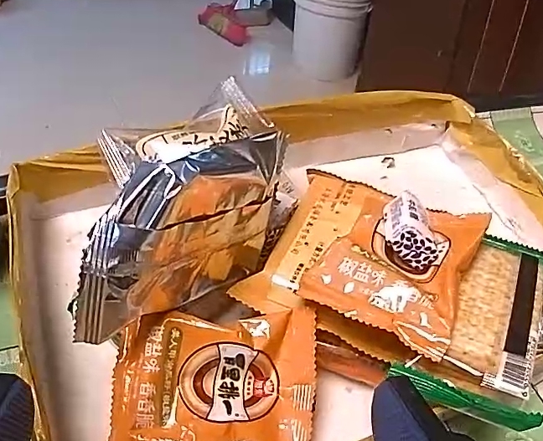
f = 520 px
Looking through the camera, the spot at pixel (x=75, y=23) is about two thousand two hundred sixty-seven millimetres away.
Measured from the camera, the spot at pixel (x=483, y=243) is two hundred thirty-seven millimetres away.
From the camera's viewpoint, the farther of the spot at pixel (x=451, y=440) and the spot at pixel (x=132, y=366) is the spot at pixel (x=132, y=366).
The distance between the camera and the spot at pixel (x=354, y=330) comes out to two hundred four millimetres.
The spot at pixel (x=167, y=355) has a depth from the camera of one hundred ninety-six millimetres.
In camera coordinates, the spot at pixel (x=493, y=42) has a depth of one thousand three hundred fifty-six millimetres.
